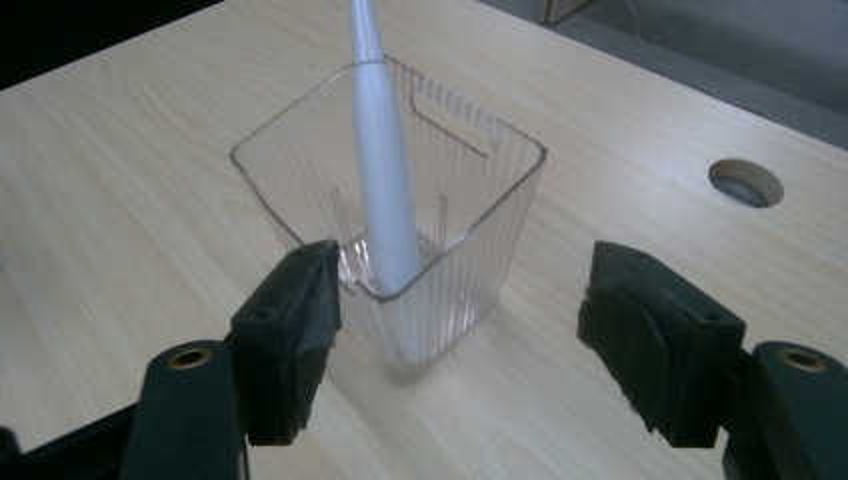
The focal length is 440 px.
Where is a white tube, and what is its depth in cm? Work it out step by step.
Location: (381, 145)
Edges: (357, 148), (405, 142)
Apparent span = sqrt((405 - 357)**2 + (148 - 142)**2) = 48 px
Real span ~ 2.3 cm
Distance from the camera = focal length * real span / apparent span = 440 * 2.3 / 48 = 21.1 cm
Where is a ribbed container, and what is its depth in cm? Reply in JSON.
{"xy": [475, 161], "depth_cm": 21.0}
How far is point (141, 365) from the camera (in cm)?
24.5
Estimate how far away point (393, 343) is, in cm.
17.9
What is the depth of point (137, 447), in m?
0.049
